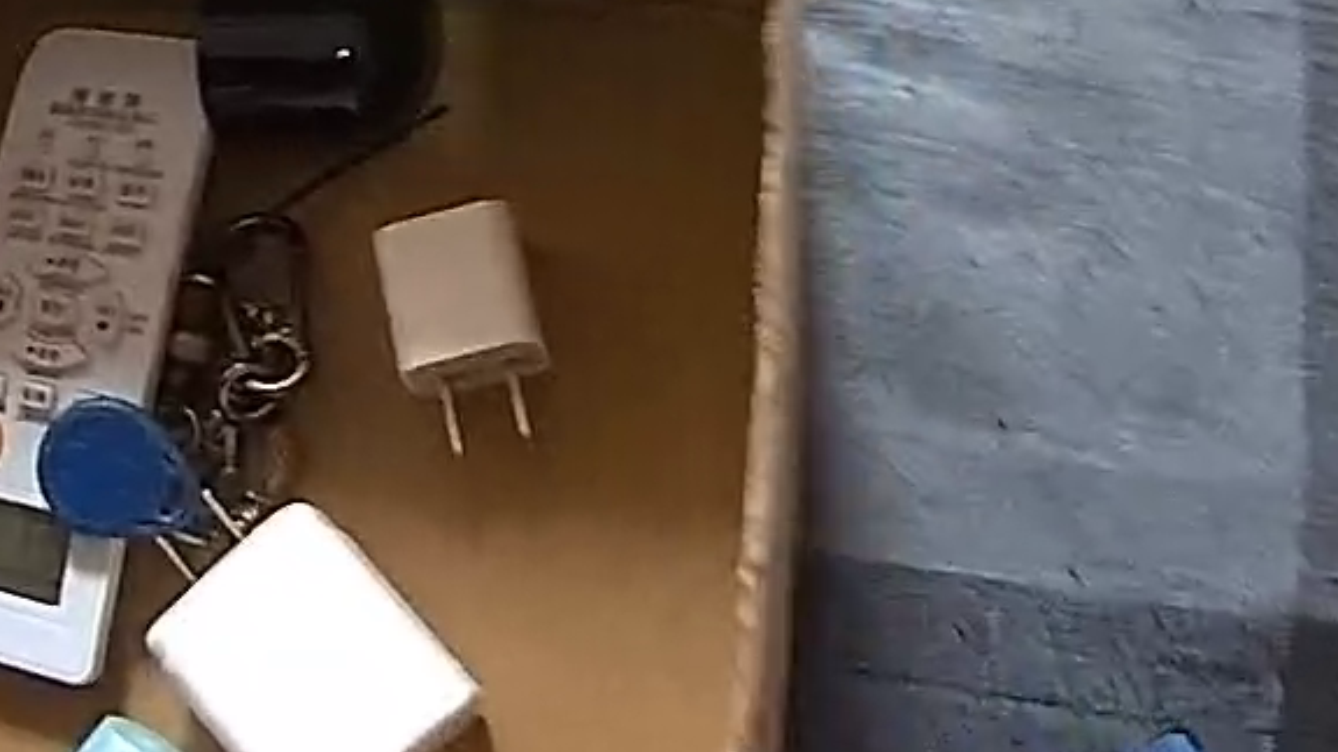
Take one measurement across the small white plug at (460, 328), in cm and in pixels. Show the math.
Actual size ≈ 2.8 cm
Endpoints: (391, 346), (535, 310)
Size in the image = √((535 - 391)² + (346 - 310)²) = 148 px
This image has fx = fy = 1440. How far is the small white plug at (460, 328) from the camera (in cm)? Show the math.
Distance from the camera = focal length · actual size / size in the image = 1440 · 2.8 / 148 = 27.2 cm
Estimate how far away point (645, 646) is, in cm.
26.9
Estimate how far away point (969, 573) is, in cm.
26.6
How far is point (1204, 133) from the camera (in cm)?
28.1
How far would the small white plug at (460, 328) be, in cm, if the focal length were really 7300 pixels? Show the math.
Distance from the camera = focal length · actual size / size in the image = 7300 · 2.8 / 148 = 138.1 cm
